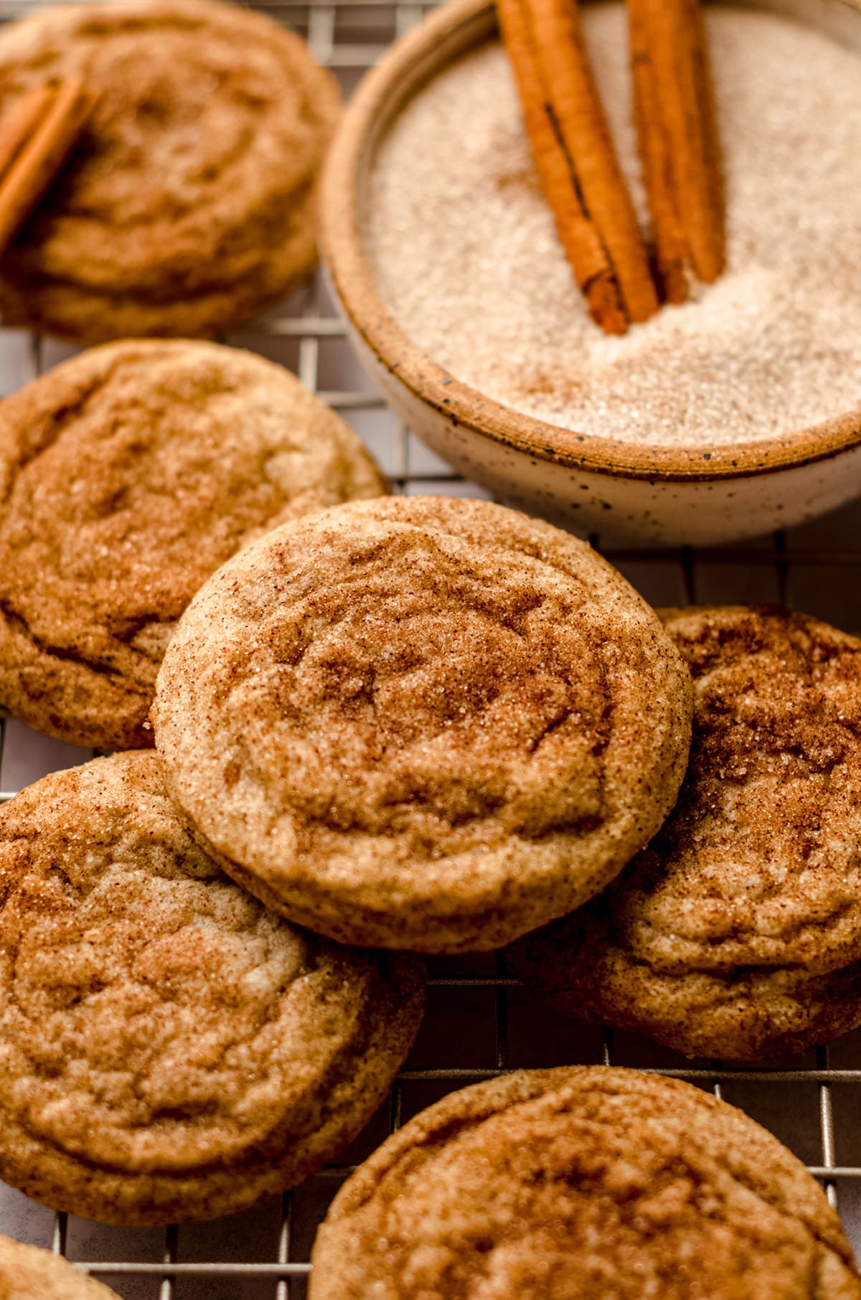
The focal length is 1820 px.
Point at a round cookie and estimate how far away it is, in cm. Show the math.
Position in the image: (422, 723)
Endpoints: (156, 712), (687, 735)
Apparent size = sqrt((687 - 156)**2 + (735 - 712)**2) = 531 px
Real size ~ 7.9 cm
Depth = focal length * real size / apparent size = 1820 * 7.9 / 531 = 27.1 cm
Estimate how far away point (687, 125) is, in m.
0.332
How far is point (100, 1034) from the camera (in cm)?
27.4
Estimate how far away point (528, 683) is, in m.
0.273
